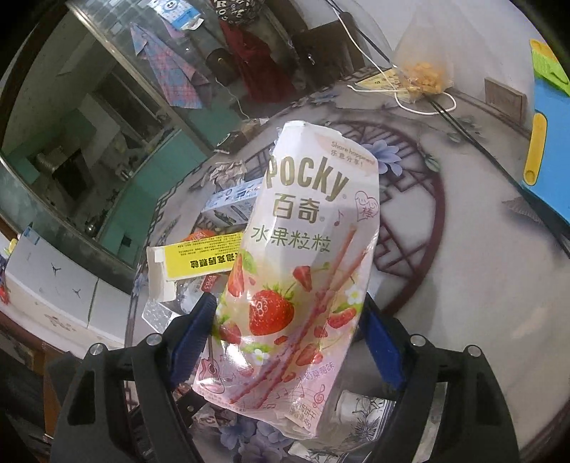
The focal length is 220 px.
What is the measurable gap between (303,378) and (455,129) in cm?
36.7

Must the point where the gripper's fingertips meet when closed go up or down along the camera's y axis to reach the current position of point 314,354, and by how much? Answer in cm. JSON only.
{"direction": "down", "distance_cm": 1.9}

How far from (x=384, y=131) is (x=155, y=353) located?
1.248 ft

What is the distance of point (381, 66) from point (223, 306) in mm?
733

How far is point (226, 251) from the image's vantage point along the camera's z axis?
22.9 cm

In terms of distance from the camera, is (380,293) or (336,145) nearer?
(336,145)

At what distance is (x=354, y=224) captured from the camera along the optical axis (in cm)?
9.5

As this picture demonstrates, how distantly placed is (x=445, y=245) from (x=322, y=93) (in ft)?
1.769

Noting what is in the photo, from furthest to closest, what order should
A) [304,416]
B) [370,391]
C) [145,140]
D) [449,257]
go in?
1. [145,140]
2. [449,257]
3. [370,391]
4. [304,416]

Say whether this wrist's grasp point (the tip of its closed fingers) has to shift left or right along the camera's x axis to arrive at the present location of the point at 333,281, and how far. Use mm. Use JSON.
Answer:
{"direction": "right", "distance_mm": 20}

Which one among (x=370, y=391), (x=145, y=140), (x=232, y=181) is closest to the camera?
(x=370, y=391)

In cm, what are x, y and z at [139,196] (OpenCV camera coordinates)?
(-185.2, -55.8, 230.5)

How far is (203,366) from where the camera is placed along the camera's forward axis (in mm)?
96

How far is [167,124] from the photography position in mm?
2346

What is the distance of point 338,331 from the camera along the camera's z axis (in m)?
0.094

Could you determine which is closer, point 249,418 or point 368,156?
point 368,156

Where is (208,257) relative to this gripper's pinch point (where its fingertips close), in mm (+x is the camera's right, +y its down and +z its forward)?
(-82, -18, 93)

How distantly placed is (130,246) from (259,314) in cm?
237.2

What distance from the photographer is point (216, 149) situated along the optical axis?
582 mm

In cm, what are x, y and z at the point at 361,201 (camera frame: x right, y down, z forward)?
(3.5, -1.8, 9.6)

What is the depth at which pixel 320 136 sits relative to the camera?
0.094 metres

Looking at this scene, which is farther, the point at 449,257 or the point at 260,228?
the point at 449,257

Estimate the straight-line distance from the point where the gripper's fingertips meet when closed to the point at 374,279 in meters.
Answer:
0.104

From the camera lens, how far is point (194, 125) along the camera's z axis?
3.165 feet

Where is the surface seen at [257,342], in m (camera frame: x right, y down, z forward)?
(-0.013, 0.046, 0.091)

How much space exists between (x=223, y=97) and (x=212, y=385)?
3.772ft

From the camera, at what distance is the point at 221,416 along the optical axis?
17.4cm
